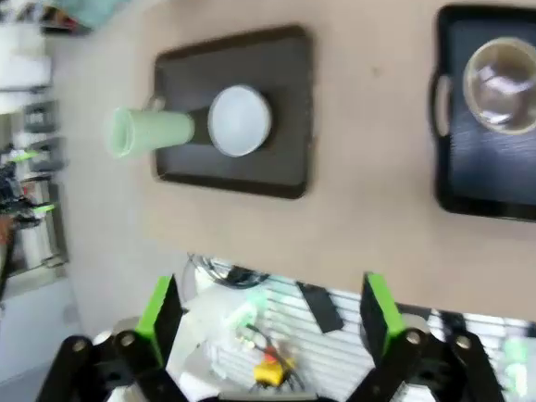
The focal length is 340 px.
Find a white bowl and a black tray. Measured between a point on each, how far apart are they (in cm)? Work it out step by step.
White bowl: pixel (239, 119), depth ≈ 59.1 cm
Black tray: pixel (268, 59), depth ≈ 56.0 cm
Difference in the image plane ≈ 11.4 cm
Depth difference = 59.1 − 56.0 = 3.1 cm
Distance = √(difference in the image plane² + depth difference²) = √(11.4² + 3.1²) = 11.8 cm
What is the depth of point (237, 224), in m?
0.656
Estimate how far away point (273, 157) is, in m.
0.583
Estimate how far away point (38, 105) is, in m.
2.999
